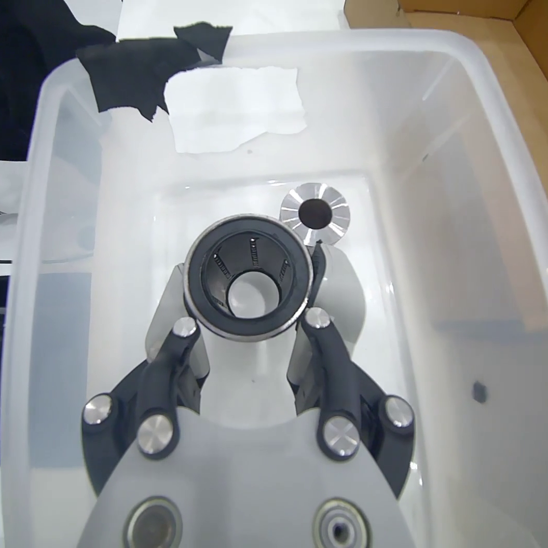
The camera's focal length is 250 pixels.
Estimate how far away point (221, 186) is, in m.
0.194
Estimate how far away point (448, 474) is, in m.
0.129
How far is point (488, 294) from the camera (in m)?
0.102
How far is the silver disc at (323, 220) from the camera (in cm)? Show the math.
Actual size ≈ 3.8 cm
Endpoints: (293, 189), (341, 238)
Size in pixels = sqrt((341 - 293)^2 + (238 - 189)^2) = 69 px
Distance from the camera = focal length * actual size / size in pixels = 250 * 3.8 / 69 = 13.8 cm
